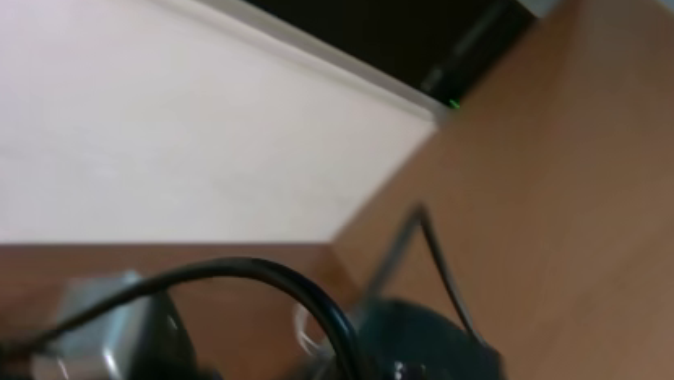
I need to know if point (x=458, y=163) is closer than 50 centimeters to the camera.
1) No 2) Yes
1) No
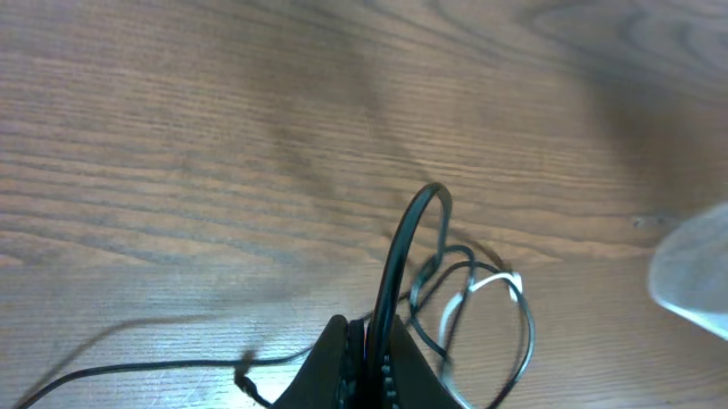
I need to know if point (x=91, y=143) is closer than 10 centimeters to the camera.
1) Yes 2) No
2) No
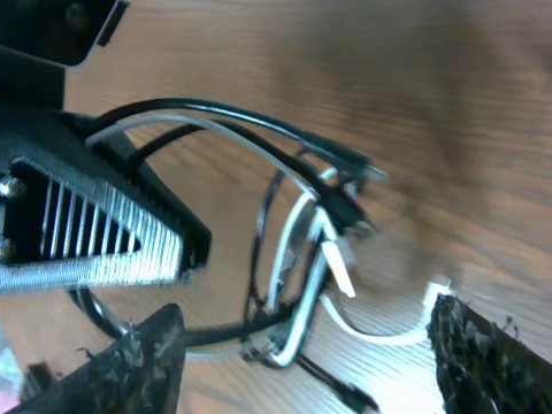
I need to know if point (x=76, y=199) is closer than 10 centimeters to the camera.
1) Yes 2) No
2) No
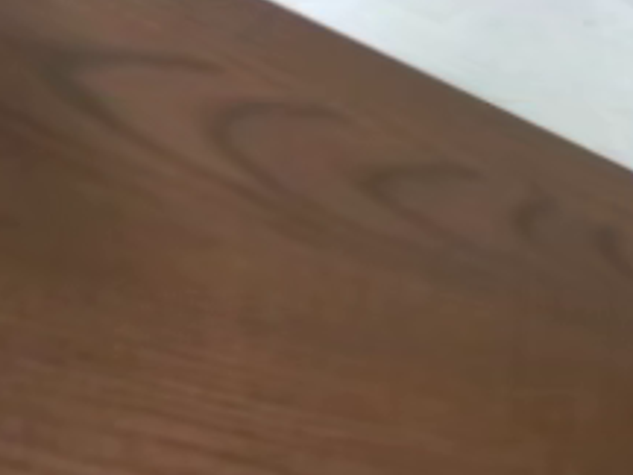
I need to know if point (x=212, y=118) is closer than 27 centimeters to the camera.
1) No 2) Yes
1) No
